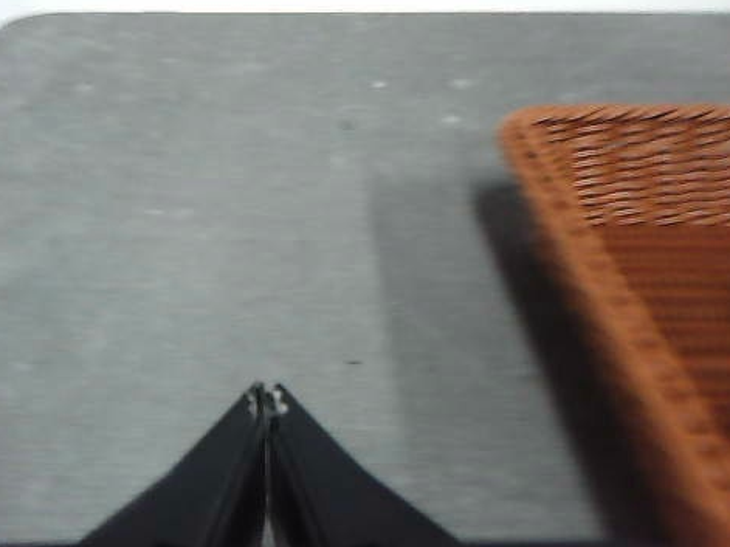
I need the approach-axis distance from the fingertips to the basket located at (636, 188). Answer in millimeters. Return JSON.
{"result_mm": 248}
In the photo, does the basket appear to the left of the hand? Return JSON.
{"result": false}
